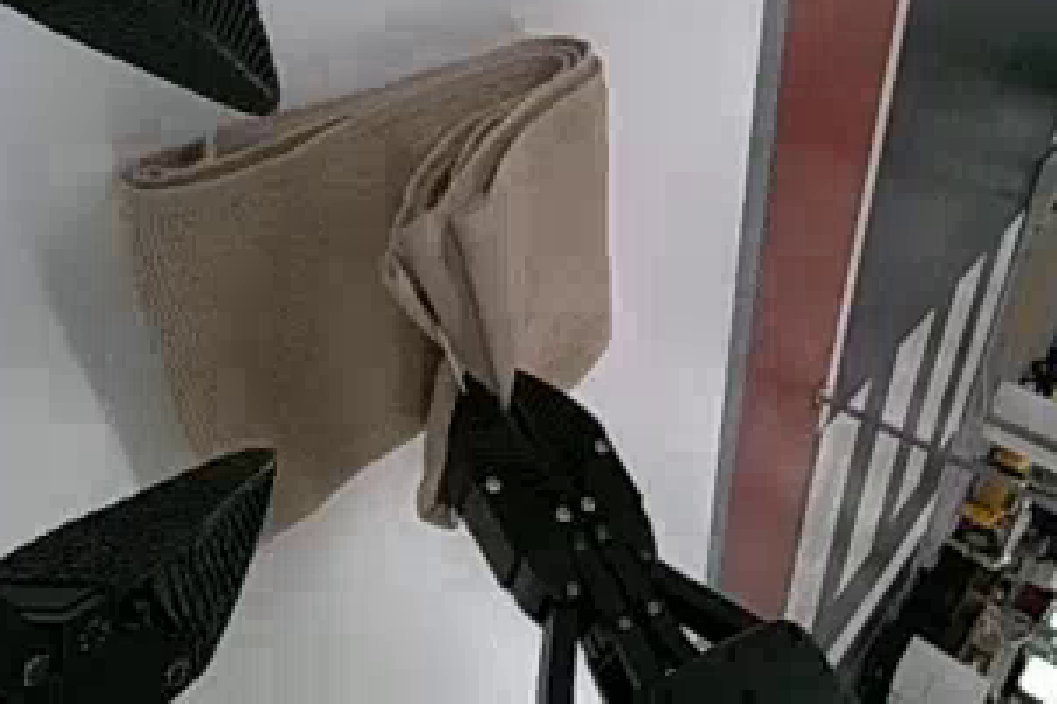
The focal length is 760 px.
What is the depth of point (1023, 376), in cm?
774.9
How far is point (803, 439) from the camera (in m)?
3.462
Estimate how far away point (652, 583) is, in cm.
24.6
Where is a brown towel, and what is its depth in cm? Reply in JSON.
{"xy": [281, 236], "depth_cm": 28.3}
